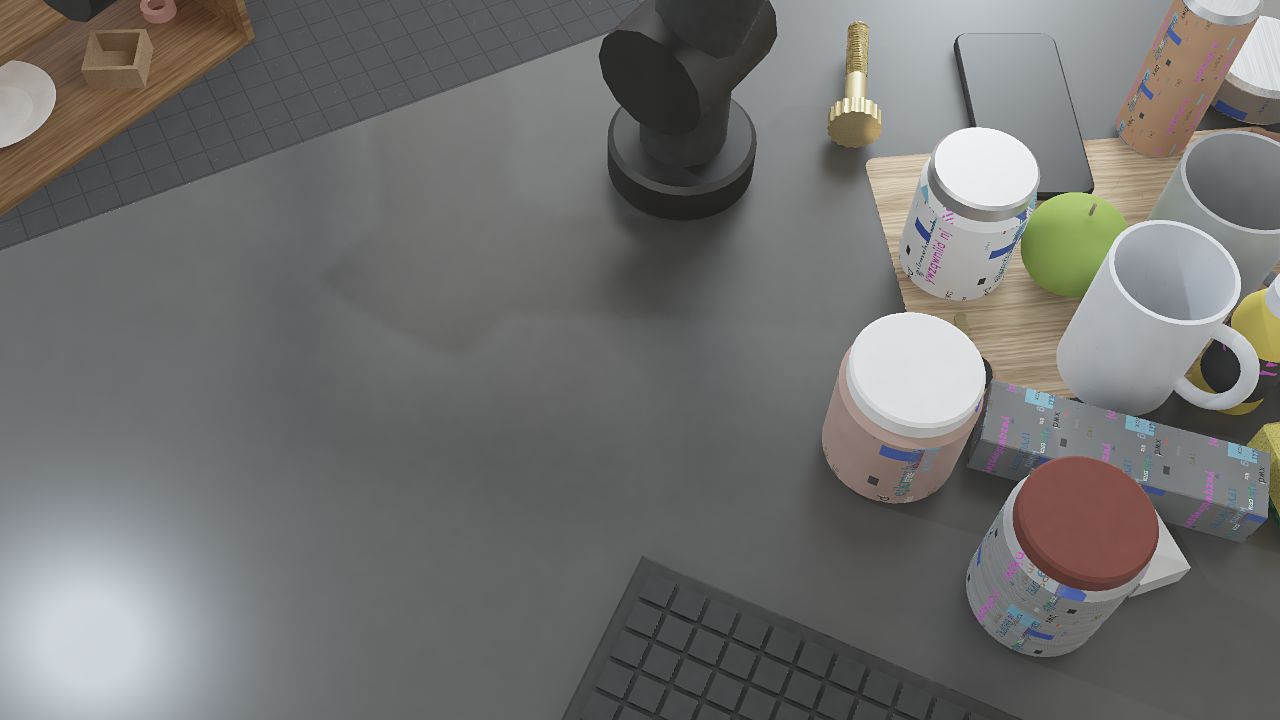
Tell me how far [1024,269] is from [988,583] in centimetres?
25.9

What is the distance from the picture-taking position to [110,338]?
828 millimetres

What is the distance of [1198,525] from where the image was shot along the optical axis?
76.5 cm

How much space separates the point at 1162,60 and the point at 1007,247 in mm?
185

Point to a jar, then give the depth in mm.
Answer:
[1062,555], 643 mm

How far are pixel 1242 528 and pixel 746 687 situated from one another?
1.020 feet

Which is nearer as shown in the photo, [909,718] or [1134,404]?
[909,718]

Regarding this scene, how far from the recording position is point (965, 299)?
0.849 m

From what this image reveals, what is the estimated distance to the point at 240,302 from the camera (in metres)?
0.845

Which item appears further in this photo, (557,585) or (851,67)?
(851,67)

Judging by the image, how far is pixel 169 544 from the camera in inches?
29.64

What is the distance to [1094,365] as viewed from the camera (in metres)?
0.788

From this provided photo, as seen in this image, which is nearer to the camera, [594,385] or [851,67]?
[594,385]

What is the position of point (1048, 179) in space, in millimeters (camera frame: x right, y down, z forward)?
(288, -127, 904)

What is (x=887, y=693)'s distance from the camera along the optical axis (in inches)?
27.42

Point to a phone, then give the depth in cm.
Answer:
[1025, 103], 94.3 cm

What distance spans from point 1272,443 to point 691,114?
401 millimetres

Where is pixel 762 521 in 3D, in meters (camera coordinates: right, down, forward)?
(0.073, 0.097, 0.768)

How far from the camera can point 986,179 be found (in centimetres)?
78.5
